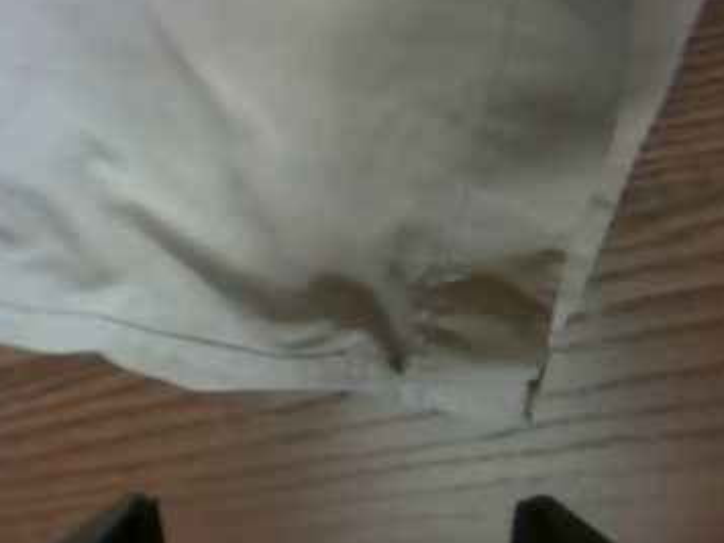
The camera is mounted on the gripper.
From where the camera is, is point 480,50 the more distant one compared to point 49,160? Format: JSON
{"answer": false}
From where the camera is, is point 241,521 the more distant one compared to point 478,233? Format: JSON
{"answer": true}
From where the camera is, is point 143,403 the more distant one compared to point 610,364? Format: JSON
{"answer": true}
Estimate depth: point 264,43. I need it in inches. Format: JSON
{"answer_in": 6}
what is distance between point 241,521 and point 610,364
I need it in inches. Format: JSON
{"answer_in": 5}
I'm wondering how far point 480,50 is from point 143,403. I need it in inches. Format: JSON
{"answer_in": 5}
